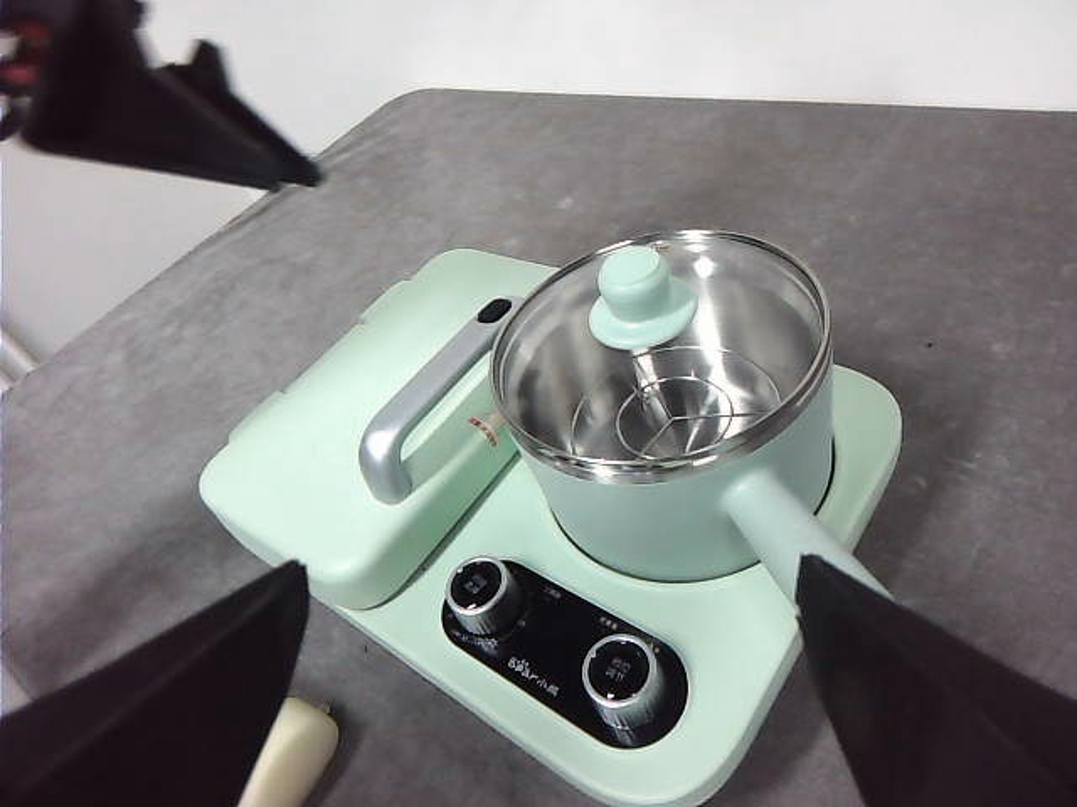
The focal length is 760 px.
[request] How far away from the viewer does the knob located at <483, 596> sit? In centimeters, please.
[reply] 36
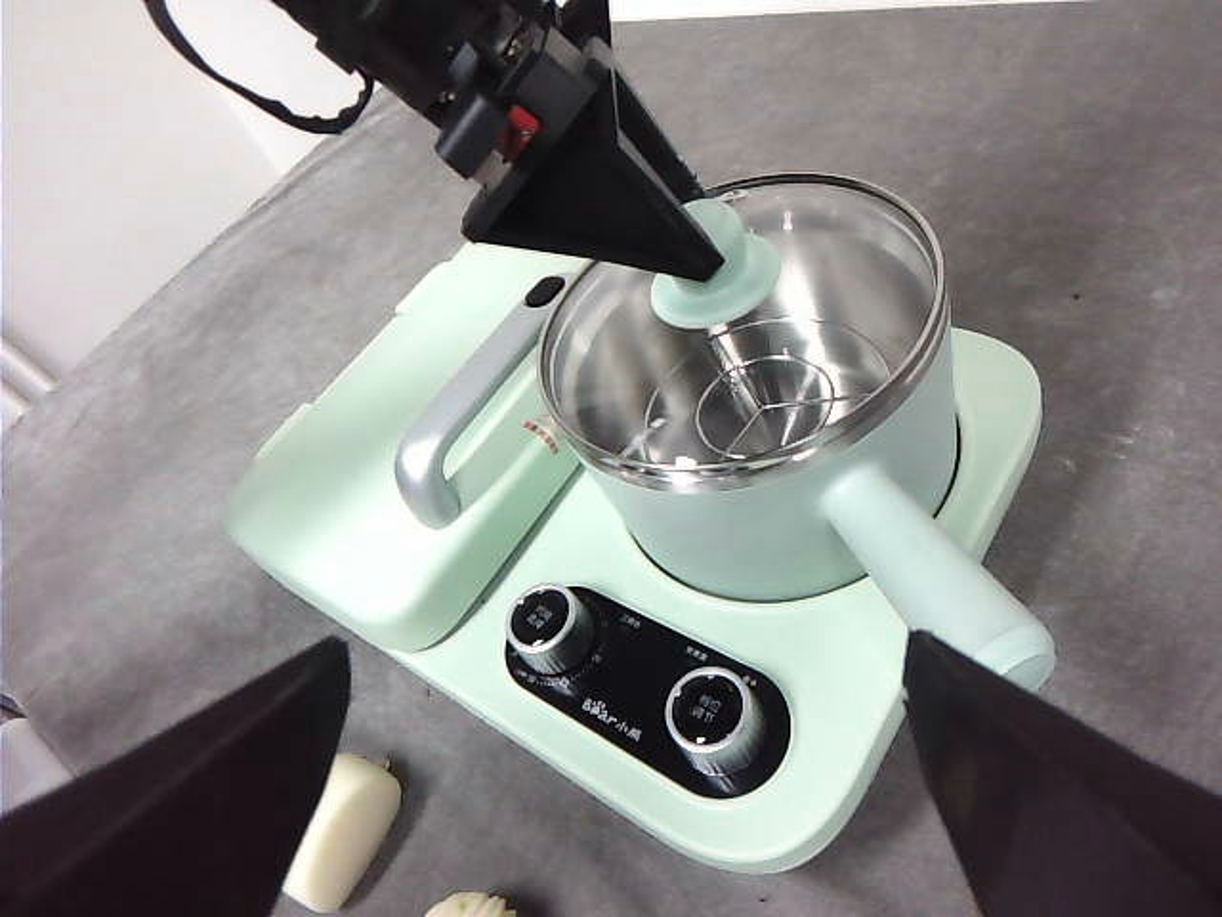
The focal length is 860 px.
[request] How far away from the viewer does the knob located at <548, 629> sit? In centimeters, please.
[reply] 35
